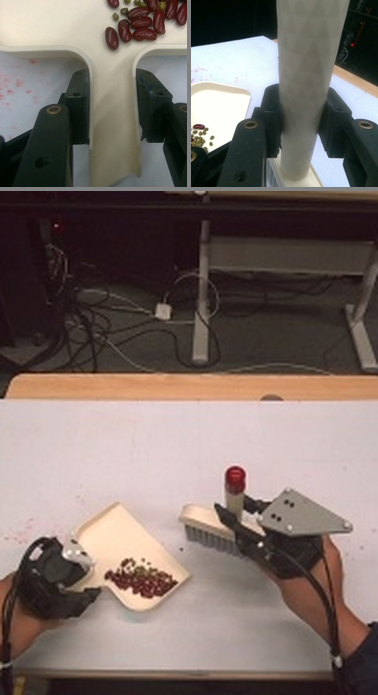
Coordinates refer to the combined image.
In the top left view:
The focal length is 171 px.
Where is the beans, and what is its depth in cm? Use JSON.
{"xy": [150, 21], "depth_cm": 10.1}
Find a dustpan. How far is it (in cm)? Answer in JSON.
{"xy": [54, 23], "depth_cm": 10.6}
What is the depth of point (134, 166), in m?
0.092
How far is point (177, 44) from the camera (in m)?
0.086
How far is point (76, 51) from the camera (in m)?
0.085
